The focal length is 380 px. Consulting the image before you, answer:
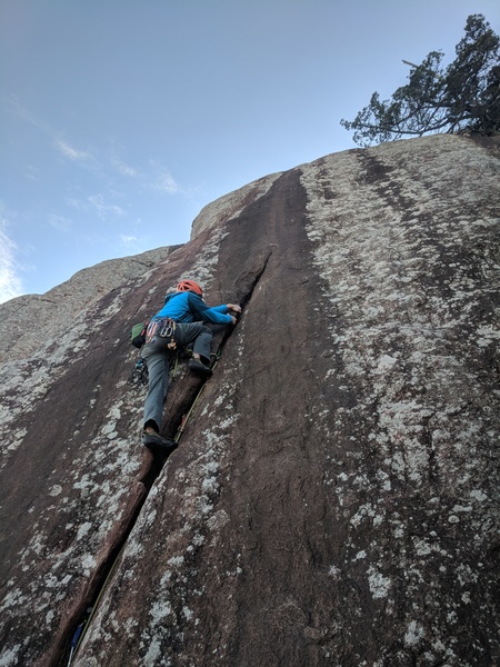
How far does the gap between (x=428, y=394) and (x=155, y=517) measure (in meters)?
3.33

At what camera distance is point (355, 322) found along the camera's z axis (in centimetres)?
566

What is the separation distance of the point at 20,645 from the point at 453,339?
5.64 m

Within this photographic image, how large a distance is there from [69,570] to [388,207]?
8.36 m

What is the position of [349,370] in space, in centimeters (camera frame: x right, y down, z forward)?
(130, 49, 495)

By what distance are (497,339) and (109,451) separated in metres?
5.20

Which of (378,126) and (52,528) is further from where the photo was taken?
(378,126)

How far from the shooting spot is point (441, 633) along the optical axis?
8.73 feet

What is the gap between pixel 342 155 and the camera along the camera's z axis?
12.3 m

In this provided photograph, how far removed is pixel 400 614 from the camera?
2.84 meters

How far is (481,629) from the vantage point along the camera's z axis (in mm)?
2584

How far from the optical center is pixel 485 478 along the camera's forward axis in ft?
10.9

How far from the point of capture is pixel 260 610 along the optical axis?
3.18 metres

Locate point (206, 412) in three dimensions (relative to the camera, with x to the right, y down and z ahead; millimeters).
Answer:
(-614, 1111, 5285)

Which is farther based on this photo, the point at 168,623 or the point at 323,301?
the point at 323,301

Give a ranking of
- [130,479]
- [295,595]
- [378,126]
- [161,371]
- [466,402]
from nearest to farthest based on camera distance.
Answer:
1. [295,595]
2. [466,402]
3. [130,479]
4. [161,371]
5. [378,126]

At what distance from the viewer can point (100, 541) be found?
419cm

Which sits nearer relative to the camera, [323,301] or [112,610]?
[112,610]

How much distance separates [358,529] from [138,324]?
19.2 feet

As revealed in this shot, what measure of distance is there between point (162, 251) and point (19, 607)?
13933mm

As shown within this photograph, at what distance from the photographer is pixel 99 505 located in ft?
15.1

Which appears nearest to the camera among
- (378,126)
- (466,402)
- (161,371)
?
(466,402)

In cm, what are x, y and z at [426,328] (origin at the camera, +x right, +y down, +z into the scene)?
(237, -7, 509)
